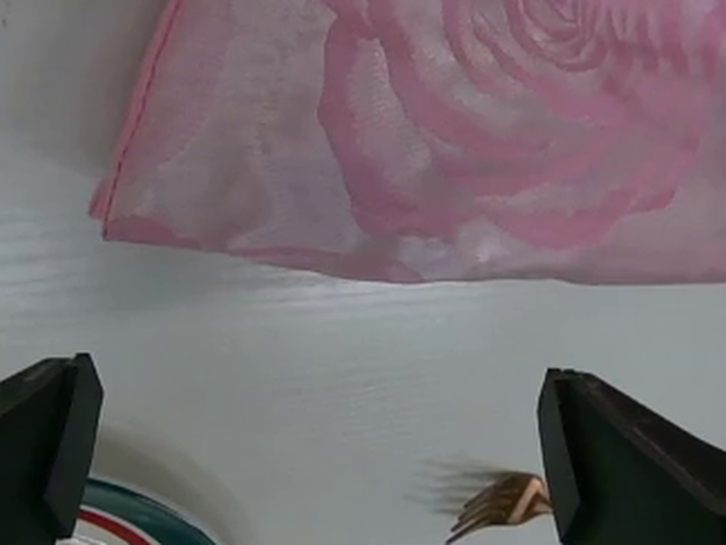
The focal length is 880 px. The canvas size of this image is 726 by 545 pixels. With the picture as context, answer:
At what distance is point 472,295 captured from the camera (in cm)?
31.0

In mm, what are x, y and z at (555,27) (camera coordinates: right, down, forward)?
(58, -74, 266)

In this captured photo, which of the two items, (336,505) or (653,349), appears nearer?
(336,505)

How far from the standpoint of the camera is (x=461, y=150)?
9.89 inches

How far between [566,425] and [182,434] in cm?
17.3

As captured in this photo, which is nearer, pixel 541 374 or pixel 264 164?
pixel 264 164

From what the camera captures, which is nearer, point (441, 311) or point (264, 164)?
point (264, 164)

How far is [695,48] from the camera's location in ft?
0.96

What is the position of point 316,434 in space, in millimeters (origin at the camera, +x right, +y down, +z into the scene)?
(-17, 57, 309)

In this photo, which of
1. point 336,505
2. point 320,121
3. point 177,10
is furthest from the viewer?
point 336,505

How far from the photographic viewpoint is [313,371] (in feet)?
0.97

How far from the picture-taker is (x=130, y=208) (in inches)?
8.39

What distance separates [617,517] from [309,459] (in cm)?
20.7

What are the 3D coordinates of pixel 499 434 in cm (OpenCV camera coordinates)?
(5.4, 6.4, 34.8)

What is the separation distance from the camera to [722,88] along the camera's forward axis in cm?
30.4

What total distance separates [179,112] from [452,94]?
0.251 ft

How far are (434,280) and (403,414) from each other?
67mm

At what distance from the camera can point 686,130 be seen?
29.9 centimetres

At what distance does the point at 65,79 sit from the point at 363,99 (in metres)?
0.08

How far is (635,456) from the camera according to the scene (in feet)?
0.35

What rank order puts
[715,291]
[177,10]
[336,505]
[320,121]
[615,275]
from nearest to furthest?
[177,10] → [320,121] → [615,275] → [336,505] → [715,291]

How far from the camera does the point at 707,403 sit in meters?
0.40

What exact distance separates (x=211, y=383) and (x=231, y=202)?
77mm
